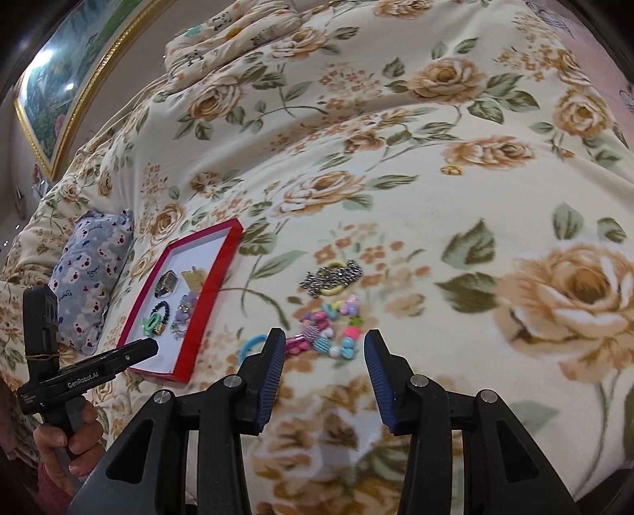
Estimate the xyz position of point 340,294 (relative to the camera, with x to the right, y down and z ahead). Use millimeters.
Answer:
(18, 22, 233)

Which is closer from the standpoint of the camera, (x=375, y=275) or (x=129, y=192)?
(x=375, y=275)

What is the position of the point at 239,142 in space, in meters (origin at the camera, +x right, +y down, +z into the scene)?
(-0.210, -0.332, 0.540)

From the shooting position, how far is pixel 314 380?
17.4 cm

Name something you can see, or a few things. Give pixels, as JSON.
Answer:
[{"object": "small patterned pillow", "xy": [91, 273]}, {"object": "box", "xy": [190, 316]}]

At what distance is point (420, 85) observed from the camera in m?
0.392

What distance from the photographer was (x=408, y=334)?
0.170 m

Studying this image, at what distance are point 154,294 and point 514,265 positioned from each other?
53.8cm

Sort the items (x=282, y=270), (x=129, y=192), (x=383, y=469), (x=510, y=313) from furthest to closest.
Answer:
(x=129, y=192) → (x=282, y=270) → (x=510, y=313) → (x=383, y=469)

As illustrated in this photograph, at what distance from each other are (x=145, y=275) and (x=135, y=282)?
0.231 feet

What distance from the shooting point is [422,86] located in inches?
15.37

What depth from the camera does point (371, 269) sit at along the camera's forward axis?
0.233 metres

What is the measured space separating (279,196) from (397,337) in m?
0.343

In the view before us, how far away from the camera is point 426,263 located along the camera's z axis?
20.6cm

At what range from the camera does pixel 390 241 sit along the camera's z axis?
246 mm

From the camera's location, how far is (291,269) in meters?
0.289

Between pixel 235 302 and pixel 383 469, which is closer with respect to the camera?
pixel 383 469

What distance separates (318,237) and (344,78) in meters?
0.432
